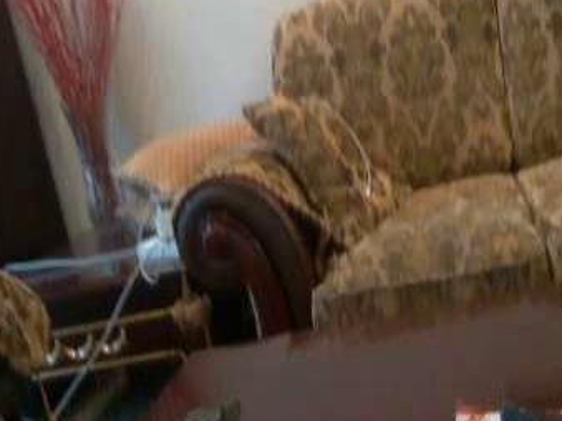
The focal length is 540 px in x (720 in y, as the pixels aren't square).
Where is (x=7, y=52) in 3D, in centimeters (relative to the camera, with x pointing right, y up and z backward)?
(-113.1, 49.3, -239.8)

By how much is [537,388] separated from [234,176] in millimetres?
886

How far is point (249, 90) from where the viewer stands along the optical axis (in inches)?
85.50

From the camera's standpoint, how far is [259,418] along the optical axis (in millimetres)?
655

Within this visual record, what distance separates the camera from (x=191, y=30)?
2227 millimetres

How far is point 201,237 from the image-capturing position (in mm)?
1332

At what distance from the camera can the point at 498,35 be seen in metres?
1.64

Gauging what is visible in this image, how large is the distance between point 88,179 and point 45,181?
38.2 centimetres

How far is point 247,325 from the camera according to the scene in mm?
1401

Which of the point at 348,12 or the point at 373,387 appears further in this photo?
the point at 348,12

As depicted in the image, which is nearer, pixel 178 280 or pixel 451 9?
pixel 178 280

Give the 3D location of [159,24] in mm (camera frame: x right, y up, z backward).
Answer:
(-479, 563, -2262)

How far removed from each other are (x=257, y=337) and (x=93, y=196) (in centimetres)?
111.8

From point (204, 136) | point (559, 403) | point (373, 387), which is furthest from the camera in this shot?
point (204, 136)

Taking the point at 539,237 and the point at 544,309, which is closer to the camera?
the point at 544,309

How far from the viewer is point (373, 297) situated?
1.18m

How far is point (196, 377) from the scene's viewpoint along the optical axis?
0.81m

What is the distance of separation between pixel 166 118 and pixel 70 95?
36.3 centimetres

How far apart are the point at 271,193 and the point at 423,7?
77.7cm

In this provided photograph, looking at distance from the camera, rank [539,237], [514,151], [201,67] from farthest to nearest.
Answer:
[201,67] > [514,151] > [539,237]

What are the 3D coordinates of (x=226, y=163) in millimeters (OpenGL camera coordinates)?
(-130, 87, -1362)

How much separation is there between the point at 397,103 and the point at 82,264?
42.04 inches

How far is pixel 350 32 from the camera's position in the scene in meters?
1.77
